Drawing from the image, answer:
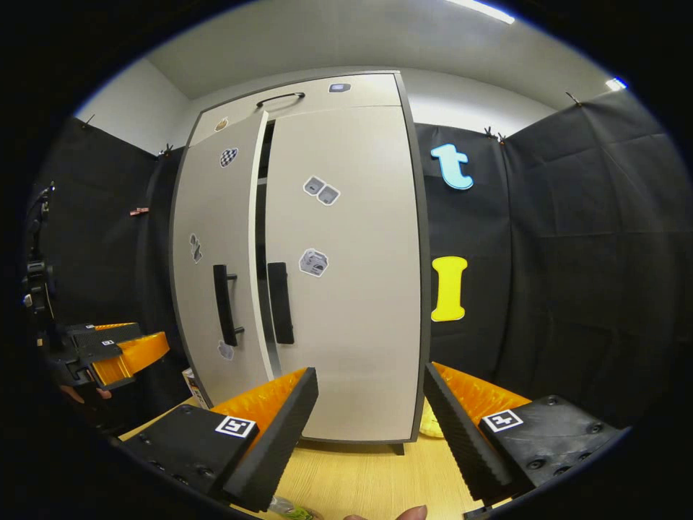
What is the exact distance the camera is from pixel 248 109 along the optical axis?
1.327 ft

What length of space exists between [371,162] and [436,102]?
1.273 metres

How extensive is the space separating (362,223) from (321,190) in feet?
0.297

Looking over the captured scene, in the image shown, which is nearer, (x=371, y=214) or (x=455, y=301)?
(x=371, y=214)

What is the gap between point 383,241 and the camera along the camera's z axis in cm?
35.1

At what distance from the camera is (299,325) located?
0.362 meters

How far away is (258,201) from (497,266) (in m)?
1.039

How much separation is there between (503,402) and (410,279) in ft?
0.935

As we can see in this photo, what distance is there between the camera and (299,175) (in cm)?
35.9

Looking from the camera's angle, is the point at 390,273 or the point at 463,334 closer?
the point at 390,273

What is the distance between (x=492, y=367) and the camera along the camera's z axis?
3.042 feet

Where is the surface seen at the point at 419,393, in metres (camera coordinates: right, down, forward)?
(0.132, 0.284, 0.352)

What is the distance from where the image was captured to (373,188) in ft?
1.155

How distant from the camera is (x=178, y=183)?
0.380 meters

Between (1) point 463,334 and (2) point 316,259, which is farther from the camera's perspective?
(1) point 463,334

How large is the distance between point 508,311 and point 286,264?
1.082m

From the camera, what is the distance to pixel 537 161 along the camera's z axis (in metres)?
0.701

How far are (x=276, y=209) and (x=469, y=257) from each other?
887 millimetres

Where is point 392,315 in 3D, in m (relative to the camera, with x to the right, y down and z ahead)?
(0.072, 0.101, 0.352)

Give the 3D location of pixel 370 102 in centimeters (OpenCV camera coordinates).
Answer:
(4.2, -36.8, 37.0)

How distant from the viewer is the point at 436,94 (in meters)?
1.084
